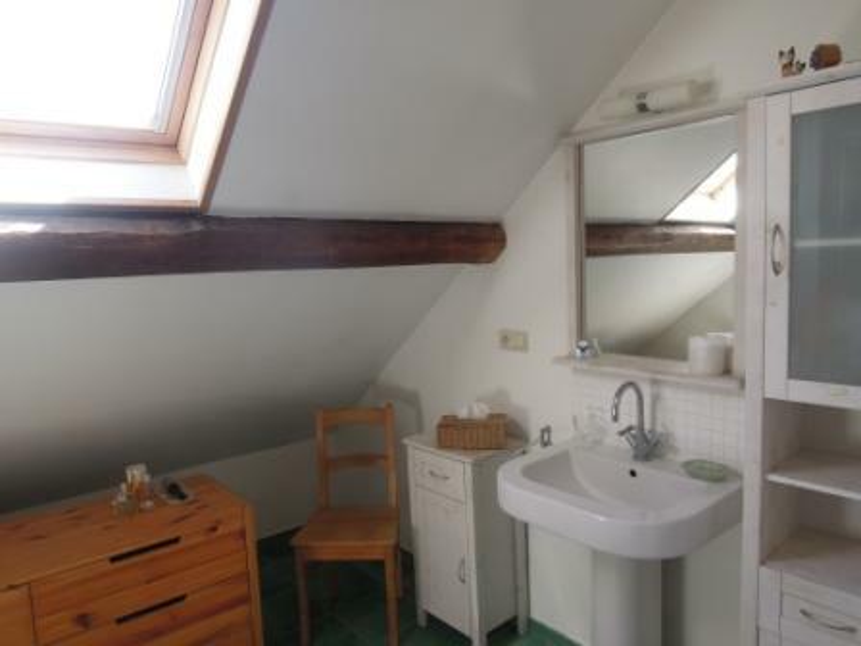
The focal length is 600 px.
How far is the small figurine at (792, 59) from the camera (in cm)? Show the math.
Edge pixels: (789, 47), (796, 75)
Actual span ≈ 6.6 cm
Span in the image = √((796 − 789)² + (75 − 47)²) = 29 px
Distance from the camera = focal length × actual span / span in the image = 600 × 6.6 / 29 = 136.6 cm
